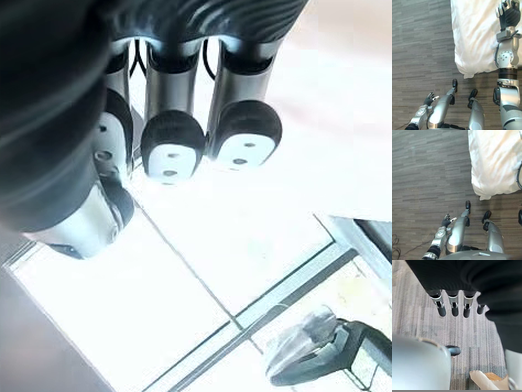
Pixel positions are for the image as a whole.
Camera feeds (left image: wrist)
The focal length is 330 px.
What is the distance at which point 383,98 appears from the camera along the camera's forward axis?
1.058 feet

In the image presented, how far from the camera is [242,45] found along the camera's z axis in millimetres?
108

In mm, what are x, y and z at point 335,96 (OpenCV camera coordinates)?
(121, -88, 326)

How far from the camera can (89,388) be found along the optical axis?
161.1 cm

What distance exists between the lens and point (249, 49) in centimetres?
10.8

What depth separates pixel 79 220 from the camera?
92 millimetres

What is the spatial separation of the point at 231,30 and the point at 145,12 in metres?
0.026

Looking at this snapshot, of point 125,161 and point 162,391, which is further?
point 162,391

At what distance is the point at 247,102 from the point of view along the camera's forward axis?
0.116 metres

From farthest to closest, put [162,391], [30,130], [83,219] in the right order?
[162,391]
[83,219]
[30,130]

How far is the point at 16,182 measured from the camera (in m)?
0.065

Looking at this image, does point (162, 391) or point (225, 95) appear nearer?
point (225, 95)

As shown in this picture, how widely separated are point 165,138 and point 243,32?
1.44 inches

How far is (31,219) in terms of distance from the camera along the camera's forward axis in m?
0.079

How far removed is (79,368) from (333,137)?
5.636 feet

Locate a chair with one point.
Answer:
(351,357)

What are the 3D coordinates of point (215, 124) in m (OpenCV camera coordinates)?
(0.007, -0.026, 0.125)

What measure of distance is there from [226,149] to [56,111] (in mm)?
66
